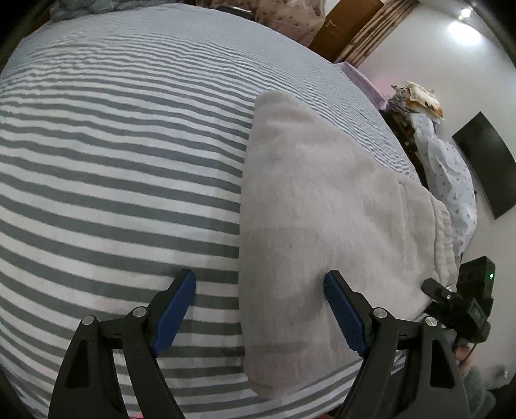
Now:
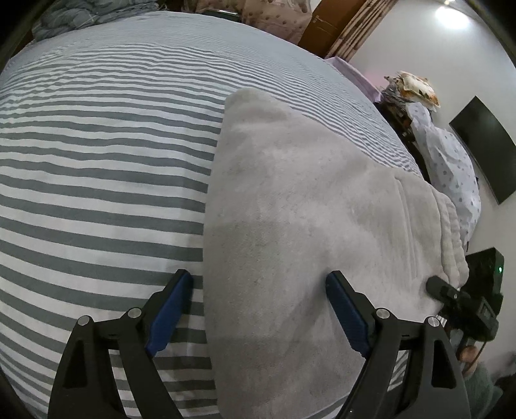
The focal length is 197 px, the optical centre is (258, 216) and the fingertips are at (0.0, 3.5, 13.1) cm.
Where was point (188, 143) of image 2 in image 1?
[221, 132]
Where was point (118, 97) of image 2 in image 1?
[152, 82]
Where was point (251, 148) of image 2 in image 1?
[282, 142]
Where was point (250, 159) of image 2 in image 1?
[281, 151]
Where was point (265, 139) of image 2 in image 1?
[294, 136]
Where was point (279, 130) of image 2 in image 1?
[305, 129]
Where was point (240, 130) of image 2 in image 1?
[273, 125]
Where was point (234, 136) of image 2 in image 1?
[268, 130]
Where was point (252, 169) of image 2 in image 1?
[282, 161]
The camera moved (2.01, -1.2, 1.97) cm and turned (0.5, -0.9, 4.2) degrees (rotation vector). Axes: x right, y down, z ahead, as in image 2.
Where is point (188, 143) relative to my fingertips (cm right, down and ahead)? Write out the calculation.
Match in image 1: (221, 132)
Lens distortion: too large to triangulate
Estimated depth ≈ 14.2 cm
Right of the camera ≈ -5.5 cm
Down from the camera ≈ -5.7 cm
From the fingertips = (right, down, depth) - fingertips = (-5.5, -5.7, 14.2) - (0.0, 3.5, 13.1) = (-5.5, -9.2, 1.1) cm
Would closing now pinch that exact spot? no
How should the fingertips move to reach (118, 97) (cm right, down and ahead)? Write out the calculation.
Match in image 1: (152, 82)
Lens distortion: too large to triangulate
Estimated depth ≈ 13.5 cm
Right of the camera ≈ -14.3 cm
Down from the camera ≈ -12.1 cm
From the fingertips = (right, down, depth) - fingertips = (-14.3, -12.1, 13.5) - (0.0, 3.5, 13.1) = (-14.3, -15.6, 0.4) cm
Would closing now pinch that exact spot? no
